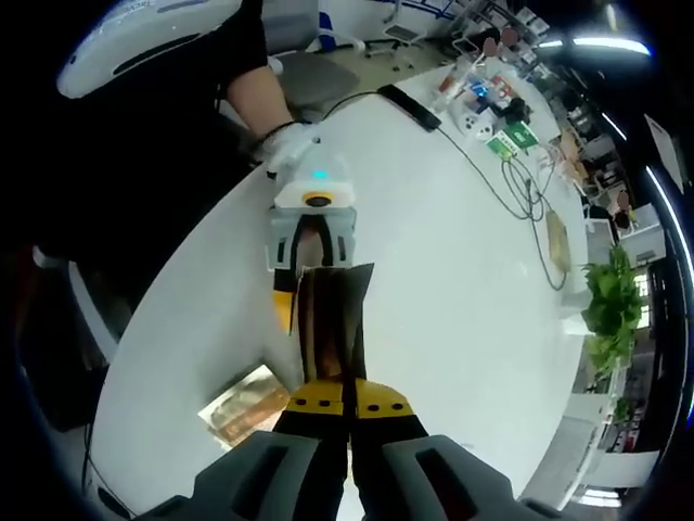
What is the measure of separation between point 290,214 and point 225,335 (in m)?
0.165

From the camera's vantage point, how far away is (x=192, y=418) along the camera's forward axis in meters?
0.190

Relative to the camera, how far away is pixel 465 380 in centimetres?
33.8

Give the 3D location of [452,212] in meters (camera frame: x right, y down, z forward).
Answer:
(0.179, -0.105, 0.401)

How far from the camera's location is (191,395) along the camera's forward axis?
199mm

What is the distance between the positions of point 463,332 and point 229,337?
0.356 meters

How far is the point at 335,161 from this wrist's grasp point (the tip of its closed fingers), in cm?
15.7

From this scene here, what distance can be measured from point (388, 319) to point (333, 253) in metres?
0.133

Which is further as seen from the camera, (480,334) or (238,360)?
(480,334)

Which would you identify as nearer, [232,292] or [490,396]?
[232,292]

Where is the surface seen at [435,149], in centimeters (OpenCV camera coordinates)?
(16.6, -25.5, 42.9)

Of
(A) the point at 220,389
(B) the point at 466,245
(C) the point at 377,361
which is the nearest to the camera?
(A) the point at 220,389

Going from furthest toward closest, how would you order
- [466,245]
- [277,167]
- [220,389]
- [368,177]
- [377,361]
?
[466,245] → [368,177] → [377,361] → [220,389] → [277,167]

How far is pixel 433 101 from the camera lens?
487 mm

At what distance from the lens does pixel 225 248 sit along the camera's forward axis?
0.257 meters

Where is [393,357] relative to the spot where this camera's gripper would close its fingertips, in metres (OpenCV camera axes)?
(0.038, 0.071, 0.176)

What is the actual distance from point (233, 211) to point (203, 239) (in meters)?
0.056

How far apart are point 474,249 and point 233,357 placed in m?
0.433

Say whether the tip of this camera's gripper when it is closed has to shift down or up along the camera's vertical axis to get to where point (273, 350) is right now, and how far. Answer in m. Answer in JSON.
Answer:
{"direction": "down", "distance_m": 0.045}

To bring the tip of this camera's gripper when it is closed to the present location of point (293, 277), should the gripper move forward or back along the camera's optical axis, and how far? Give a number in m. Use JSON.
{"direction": "forward", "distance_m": 0.098}

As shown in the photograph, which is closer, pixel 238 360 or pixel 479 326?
pixel 238 360

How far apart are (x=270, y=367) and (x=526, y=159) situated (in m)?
1.011

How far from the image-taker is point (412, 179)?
383mm

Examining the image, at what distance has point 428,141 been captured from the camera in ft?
1.407

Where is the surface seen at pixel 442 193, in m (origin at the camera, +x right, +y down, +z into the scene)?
(0.162, -0.141, 0.403)

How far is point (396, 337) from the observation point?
1.023 ft

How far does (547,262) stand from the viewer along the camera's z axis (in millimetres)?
519
